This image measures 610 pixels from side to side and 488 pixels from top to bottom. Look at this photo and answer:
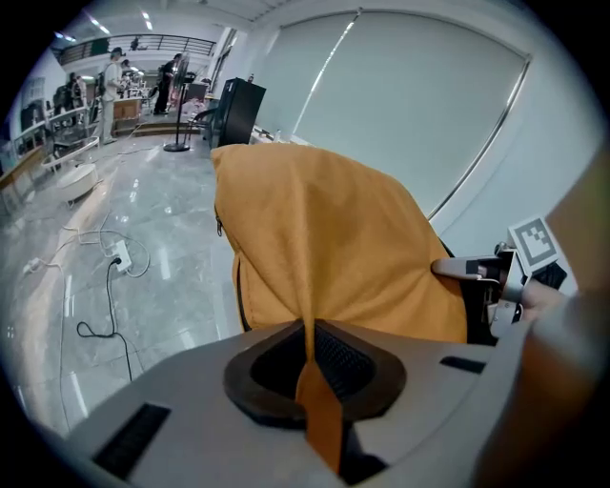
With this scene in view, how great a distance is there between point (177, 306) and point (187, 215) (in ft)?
2.12

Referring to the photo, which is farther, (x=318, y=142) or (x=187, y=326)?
(x=318, y=142)

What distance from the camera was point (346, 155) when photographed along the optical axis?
1.14 meters

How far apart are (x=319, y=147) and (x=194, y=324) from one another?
1690mm

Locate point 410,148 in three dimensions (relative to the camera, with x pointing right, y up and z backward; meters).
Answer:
(0.735, 0.696, -0.773)

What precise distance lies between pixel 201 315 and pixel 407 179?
147.8 cm

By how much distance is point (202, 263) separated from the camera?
0.69m

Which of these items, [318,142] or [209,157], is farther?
[209,157]

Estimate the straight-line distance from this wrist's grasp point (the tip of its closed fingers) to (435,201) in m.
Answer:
1.15

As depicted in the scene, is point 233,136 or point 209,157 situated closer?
point 233,136

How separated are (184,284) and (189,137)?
9.358 ft

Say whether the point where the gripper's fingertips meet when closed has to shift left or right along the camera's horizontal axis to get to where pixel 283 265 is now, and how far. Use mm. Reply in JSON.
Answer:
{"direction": "left", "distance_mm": 25}

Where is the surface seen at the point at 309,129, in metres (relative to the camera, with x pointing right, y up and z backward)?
(0.028, 1.274, -1.313)

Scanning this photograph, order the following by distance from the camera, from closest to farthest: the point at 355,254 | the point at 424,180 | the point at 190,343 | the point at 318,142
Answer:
the point at 355,254
the point at 190,343
the point at 424,180
the point at 318,142

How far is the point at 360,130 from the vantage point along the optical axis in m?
0.97

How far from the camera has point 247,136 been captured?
1.43m

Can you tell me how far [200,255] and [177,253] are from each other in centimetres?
13.7

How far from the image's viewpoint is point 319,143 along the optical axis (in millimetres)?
1282

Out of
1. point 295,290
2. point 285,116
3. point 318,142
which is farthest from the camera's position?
point 285,116

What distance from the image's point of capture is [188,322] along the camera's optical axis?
48.0cm

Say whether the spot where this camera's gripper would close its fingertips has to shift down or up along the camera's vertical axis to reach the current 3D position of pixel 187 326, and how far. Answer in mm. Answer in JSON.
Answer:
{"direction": "down", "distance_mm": 295}

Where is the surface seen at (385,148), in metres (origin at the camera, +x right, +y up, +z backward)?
(0.603, 0.751, -0.897)

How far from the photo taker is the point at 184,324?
46.6 centimetres

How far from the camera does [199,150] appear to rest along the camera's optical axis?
62.73 inches

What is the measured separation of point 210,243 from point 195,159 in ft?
4.76

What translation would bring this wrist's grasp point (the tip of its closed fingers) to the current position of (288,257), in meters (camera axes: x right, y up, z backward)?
(-0.021, 0.045, 0.007)

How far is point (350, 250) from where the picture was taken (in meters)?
0.12
